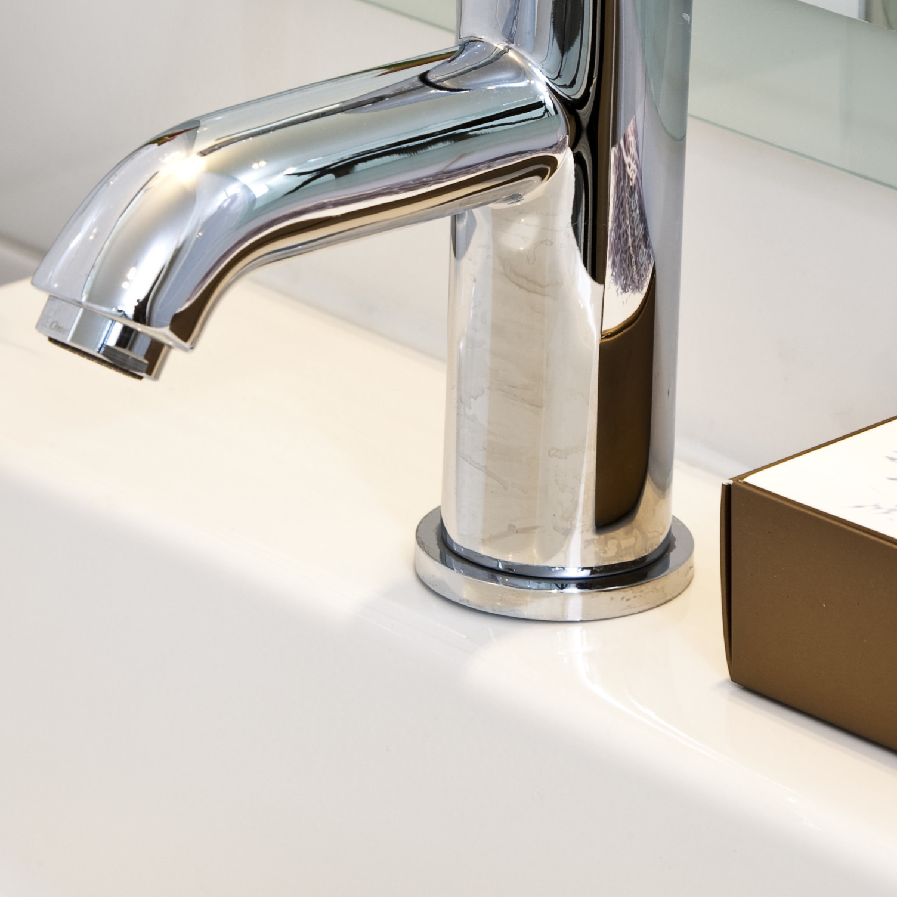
> What distance separates the faucet base plate seen at [548, 587] from the spot at pixel [511, 390]?
A. 5.8 centimetres B. 4.0 centimetres C. 2.7 centimetres D. 1.9 centimetres
B. 4.0 centimetres
> Measure how far the spot at pixel [565, 704] and the spot at pixel [46, 609] are from each other.
A. 29.4 centimetres B. 13.6 centimetres
B. 13.6 centimetres
> Taking 42 centimetres as the threshold, is the faucet base plate seen at [548, 587] beyond it from the camera?
A. No B. Yes
B. Yes
> Please verify whether the lens is less than 70 centimetres from the spot at pixel [46, 609].
A. Yes B. No
B. No
> depth from camera for the spot at pixel [389, 500]
A. 42.7 centimetres B. 21.8 centimetres C. 83.8 centimetres D. 11.1 centimetres
C. 83.8 centimetres
> What's the camera depth reading for the spot at pixel [565, 704]?
A. 76.8 centimetres B. 124.2 centimetres
A. 76.8 centimetres
> What's the distance from my viewpoint to the spot at pixel [511, 390]?
A. 78.3 centimetres B. 131.7 centimetres C. 221.4 centimetres
A. 78.3 centimetres
